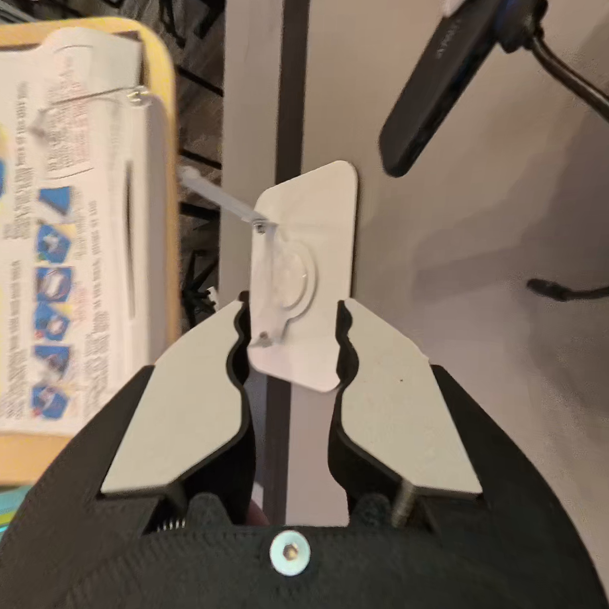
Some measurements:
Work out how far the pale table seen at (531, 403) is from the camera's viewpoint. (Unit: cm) I'd say 19.9 centimetres.
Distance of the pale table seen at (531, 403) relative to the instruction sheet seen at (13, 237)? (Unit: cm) Best guess: 37.0 centimetres.
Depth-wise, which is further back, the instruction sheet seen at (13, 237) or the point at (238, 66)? The point at (238, 66), I'd say.
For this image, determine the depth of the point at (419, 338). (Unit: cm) It's 25.4 centimetres away.
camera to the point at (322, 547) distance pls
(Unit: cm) Its depth is about 4.7 centimetres.
